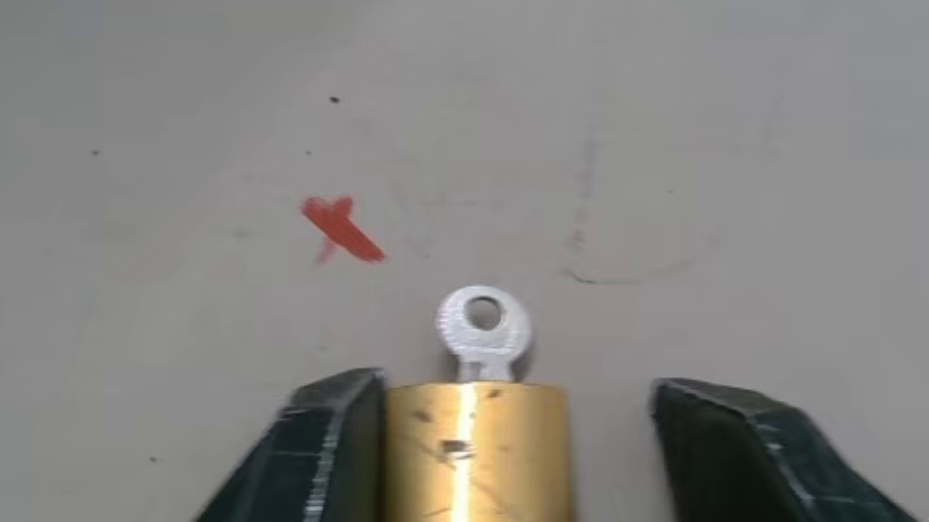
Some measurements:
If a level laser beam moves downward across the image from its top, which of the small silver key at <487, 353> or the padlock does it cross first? the small silver key
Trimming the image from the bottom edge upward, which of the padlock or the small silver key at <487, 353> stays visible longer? the small silver key
